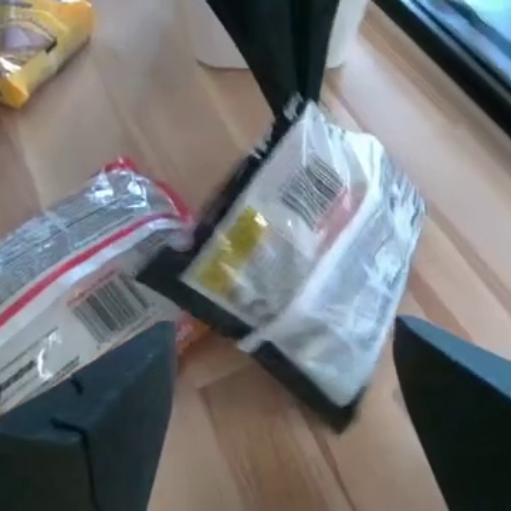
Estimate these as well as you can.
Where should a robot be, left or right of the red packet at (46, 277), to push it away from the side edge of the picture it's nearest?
left

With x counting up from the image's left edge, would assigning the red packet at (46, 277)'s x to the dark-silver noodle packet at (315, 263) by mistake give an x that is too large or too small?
too small

